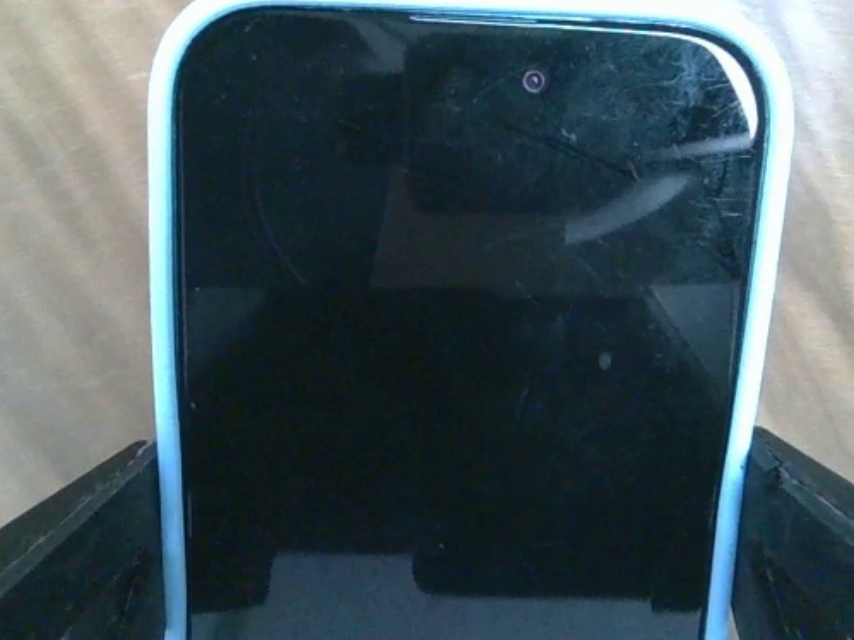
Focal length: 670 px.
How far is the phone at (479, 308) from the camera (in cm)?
8.0
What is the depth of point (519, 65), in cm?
7.5
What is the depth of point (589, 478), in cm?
8.2
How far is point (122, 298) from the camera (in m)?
0.095
